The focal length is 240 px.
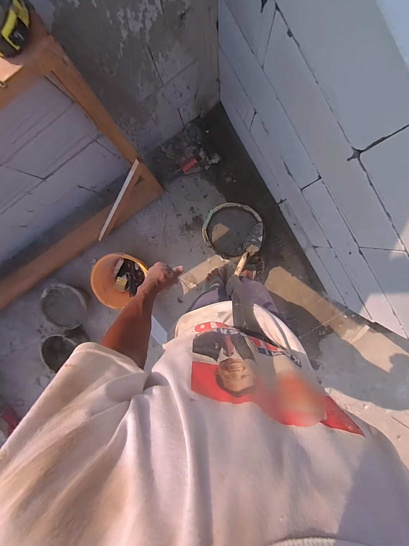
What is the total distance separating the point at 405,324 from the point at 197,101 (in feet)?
3.876

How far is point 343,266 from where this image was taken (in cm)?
94.5

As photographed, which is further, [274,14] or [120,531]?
[274,14]

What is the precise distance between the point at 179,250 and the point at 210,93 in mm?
753

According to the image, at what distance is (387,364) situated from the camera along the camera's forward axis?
4.497 feet

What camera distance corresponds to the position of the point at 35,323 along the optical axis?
1.499 m

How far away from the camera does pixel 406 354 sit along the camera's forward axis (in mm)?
1346

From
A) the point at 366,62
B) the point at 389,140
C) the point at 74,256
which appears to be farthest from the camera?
the point at 74,256

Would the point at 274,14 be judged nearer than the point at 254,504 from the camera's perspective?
No

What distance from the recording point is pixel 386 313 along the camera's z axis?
81.2cm

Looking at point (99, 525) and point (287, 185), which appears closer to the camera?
point (99, 525)

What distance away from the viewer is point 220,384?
270 millimetres

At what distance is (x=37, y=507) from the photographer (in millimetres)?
146

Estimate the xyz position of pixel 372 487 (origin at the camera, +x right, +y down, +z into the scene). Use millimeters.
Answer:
(128, 163, 186)

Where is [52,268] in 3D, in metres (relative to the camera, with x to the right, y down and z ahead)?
(-0.868, -0.025, 1.398)

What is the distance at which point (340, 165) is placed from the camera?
1.982 feet

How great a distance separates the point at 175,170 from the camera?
4.271ft

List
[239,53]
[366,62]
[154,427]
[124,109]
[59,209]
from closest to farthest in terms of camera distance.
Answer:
[154,427], [366,62], [239,53], [124,109], [59,209]

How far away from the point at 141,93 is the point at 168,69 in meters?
0.123

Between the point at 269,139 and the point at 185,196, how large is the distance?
1.778 feet

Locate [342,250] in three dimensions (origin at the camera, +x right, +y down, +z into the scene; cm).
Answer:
(49.3, -8.0, 87.4)

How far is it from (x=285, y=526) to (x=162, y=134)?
131.4cm

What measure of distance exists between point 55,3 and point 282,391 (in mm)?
811
